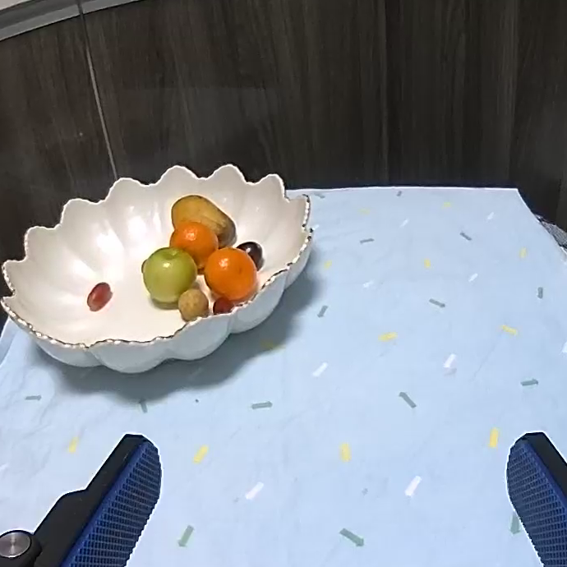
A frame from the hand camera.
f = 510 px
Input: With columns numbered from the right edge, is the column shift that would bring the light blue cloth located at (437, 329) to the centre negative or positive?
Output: positive
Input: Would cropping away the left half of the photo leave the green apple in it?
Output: no
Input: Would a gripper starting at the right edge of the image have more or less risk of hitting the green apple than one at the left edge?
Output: less
